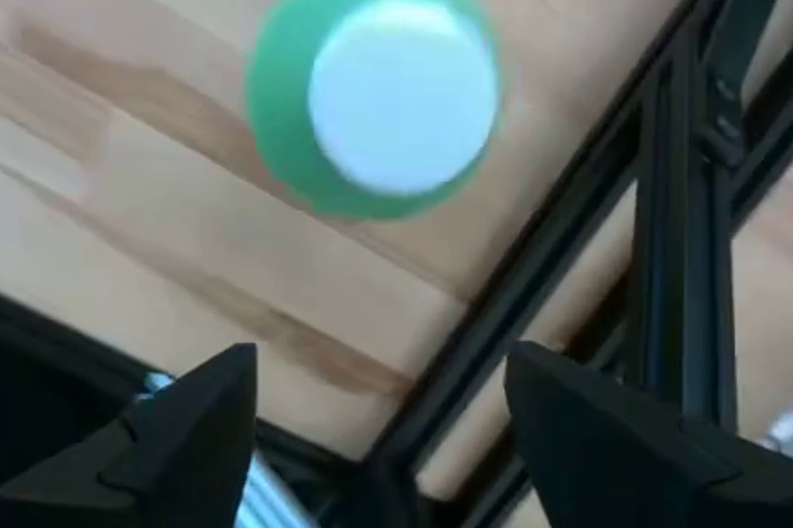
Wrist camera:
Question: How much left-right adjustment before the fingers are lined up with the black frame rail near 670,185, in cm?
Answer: 9.6 centimetres right

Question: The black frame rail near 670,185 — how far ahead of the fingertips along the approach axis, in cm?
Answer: 9.1 centimetres

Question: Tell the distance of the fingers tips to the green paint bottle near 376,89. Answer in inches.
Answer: 2.0 inches

